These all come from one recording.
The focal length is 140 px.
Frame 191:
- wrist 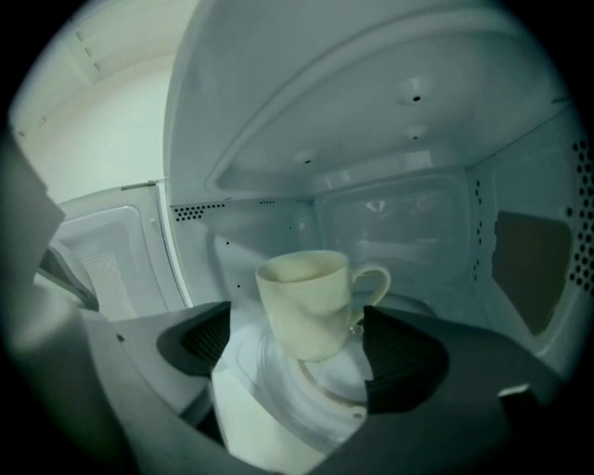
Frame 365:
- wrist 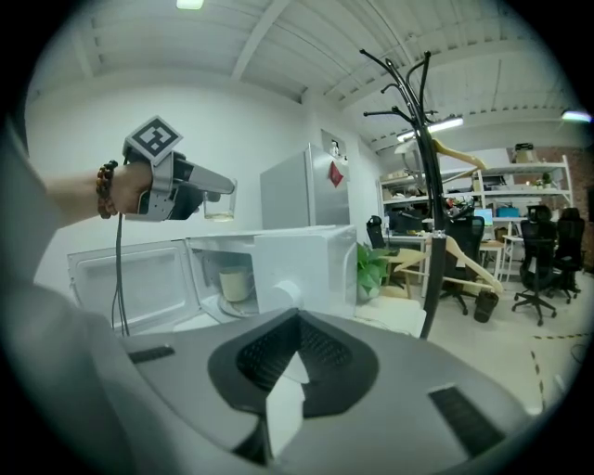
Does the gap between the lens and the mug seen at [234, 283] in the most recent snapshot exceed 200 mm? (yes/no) Yes.
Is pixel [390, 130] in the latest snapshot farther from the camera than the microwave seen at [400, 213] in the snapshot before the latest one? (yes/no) Yes.
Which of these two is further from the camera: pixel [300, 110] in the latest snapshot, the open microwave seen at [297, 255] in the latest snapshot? Pixel [300, 110] in the latest snapshot.
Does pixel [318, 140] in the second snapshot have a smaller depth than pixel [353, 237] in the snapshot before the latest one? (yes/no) No.
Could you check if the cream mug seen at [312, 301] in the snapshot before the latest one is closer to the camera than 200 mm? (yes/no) Yes.
